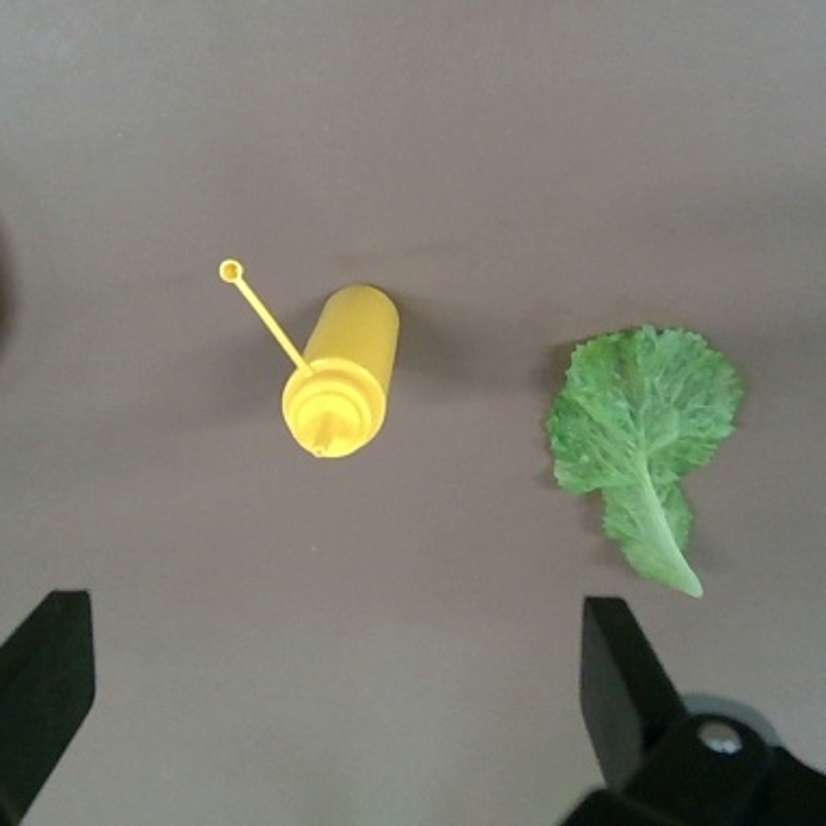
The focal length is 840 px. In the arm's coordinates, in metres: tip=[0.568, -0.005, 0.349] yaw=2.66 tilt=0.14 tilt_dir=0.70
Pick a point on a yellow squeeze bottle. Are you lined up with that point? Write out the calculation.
Yellow squeeze bottle: at (335, 400)
Going straight down, the gripper lands at: (407, 269)
Offset right in the picture ≈ -0.027 m
Offset up in the picture ≈ -0.029 m
Picture right, in the arm's axes = (cos(yaw), sin(yaw)) = (cos(2.66), sin(2.66)) = (-0.886, 0.463)
Picture up, in the arm's axes = (-sin(yaw), cos(yaw)) = (-0.463, -0.886)
Move = offset right · picture right + offset up · picture up = -0.027 · (-0.886, 0.463) + (-0.029) · (-0.463, -0.886) = (0.037, 0.013) m
New position = tip + move = (0.568, -0.005) + (0.037, 0.013) = (0.605, 0.008) m
Distance to move = √(0.037² + 0.013²) = 0.039 m
Lined up (within 0.02 m)? 0.039 ≥ 0.02, so no
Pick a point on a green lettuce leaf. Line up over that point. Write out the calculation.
Green lettuce leaf: at (645, 406)
Going straight down, the gripper lands at: (407, 269)
Offset right in the picture ≈ 0.141 m
Offset up in the picture ≈ -0.078 m
Picture right, in the arm's axes = (cos(yaw), sin(yaw)) = (cos(2.66), sin(2.66)) = (-0.886, 0.463)
Picture up, in the arm's axes = (-sin(yaw), cos(yaw)) = (-0.463, -0.886)
Move = offset right · picture right + offset up · picture up = 0.141 · (-0.886, 0.463) + (-0.078) · (-0.463, -0.886) = (-0.089, 0.134) m
New position = tip + move = (0.568, -0.005) + (-0.089, 0.134) = (0.479, 0.129) m
Distance to move = √((-0.089)² + 0.134²) = 0.161 m
Lined up before the move (within 0.02 m)? 0.161 ≥ 0.02, so no
